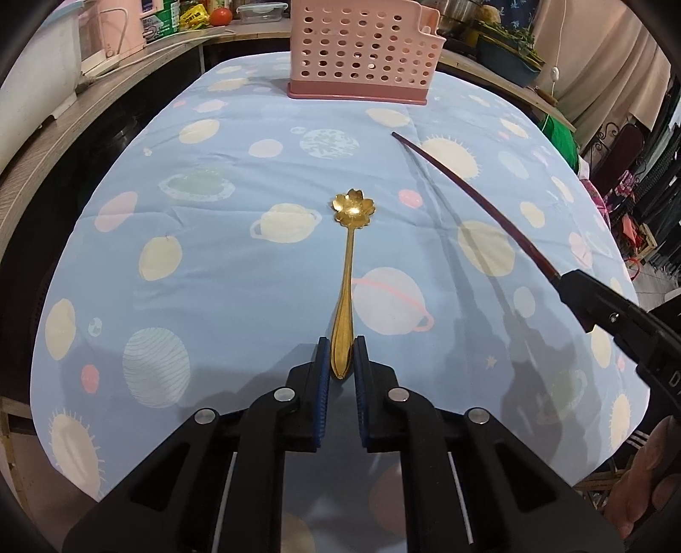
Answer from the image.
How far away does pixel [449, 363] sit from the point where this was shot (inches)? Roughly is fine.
Approx. 5 inches

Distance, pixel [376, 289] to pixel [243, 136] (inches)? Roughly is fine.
Approx. 7 inches

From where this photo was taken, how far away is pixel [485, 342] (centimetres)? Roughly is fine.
Approx. 14 centimetres

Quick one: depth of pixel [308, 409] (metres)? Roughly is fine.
Approx. 0.07 metres

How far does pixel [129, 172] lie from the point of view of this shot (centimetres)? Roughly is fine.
Approx. 17 centimetres

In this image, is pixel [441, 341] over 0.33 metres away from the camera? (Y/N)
N

